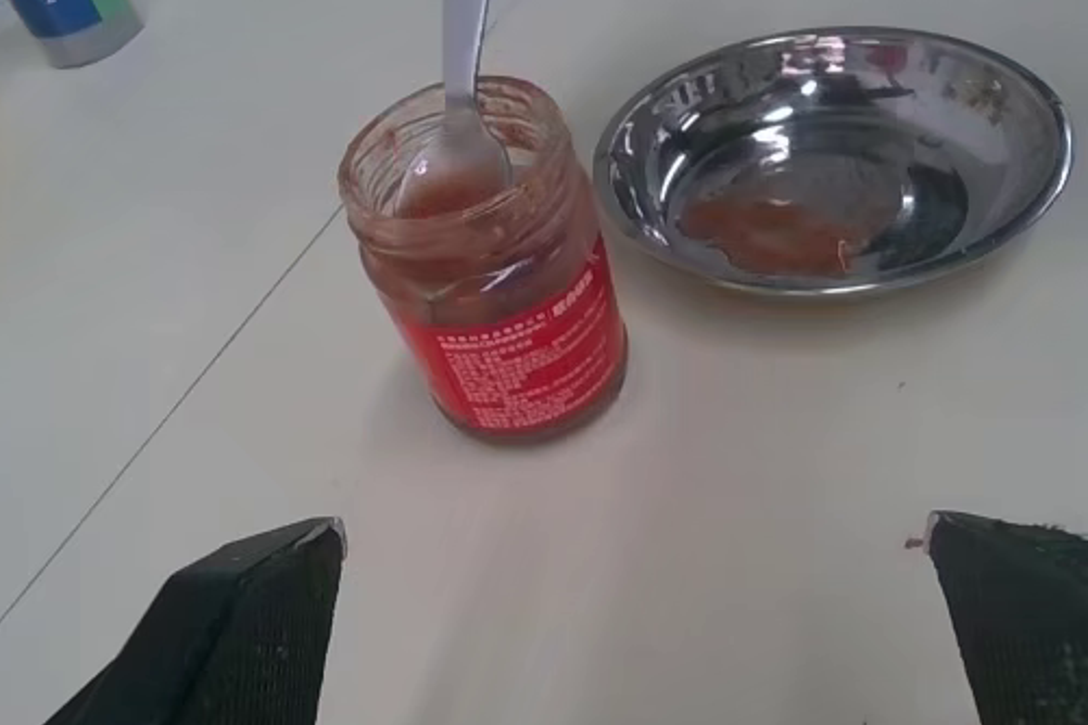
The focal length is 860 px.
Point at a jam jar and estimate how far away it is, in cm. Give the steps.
Location: (496, 289)
Endpoints: (381, 297), (597, 225)
Size in pixels = √((597 - 381)² + (297 - 225)²) = 228 px
Physical size ≈ 5.4 cm
Depth = focal length · physical size / size in pixels = 860 · 5.4 / 228 = 20.4 cm
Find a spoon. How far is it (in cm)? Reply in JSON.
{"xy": [463, 168], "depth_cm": 19.9}
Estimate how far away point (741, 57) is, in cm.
30.2
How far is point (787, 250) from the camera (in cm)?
27.0
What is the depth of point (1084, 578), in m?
0.074
